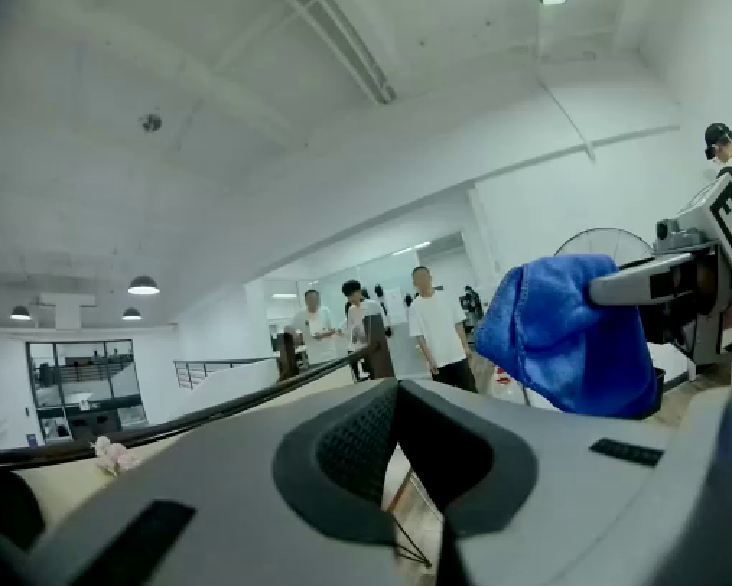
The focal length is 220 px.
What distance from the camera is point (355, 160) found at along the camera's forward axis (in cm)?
202.7

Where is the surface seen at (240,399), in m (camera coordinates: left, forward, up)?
(0.573, 0.893, -0.484)

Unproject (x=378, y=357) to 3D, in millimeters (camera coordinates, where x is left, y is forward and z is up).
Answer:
(-115, 2003, -602)

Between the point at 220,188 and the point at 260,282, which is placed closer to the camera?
the point at 220,188

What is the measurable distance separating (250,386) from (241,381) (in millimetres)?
124

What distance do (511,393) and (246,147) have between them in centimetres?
391.5

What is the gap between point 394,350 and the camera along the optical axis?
3.914m

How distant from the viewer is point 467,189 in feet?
5.279

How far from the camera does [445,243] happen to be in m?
3.648

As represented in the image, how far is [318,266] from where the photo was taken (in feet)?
15.611

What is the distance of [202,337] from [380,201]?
501.3cm

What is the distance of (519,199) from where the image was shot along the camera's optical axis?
52.18 inches

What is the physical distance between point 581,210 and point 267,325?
4341 millimetres

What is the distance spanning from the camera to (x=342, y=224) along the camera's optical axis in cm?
211.3

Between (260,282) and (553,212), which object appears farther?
(260,282)

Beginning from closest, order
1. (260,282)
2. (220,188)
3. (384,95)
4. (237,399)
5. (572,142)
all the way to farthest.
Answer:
(237,399) < (572,142) < (384,95) < (220,188) < (260,282)

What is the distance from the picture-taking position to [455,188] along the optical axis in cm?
159.0

